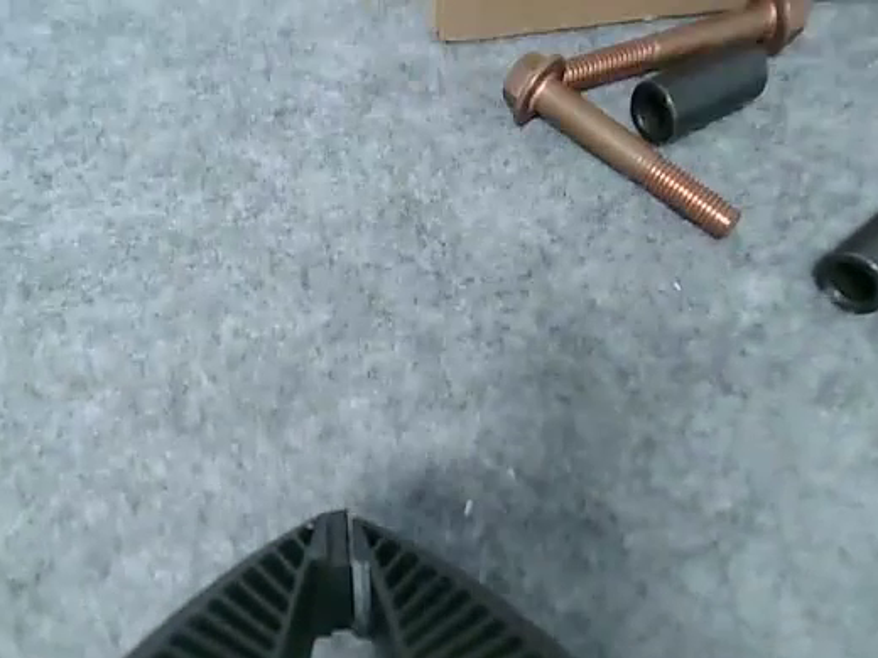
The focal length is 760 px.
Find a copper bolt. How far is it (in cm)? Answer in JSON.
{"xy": [536, 91], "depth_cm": 21.4}
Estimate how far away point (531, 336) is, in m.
0.19
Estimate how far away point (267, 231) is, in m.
0.21
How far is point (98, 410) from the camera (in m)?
0.19
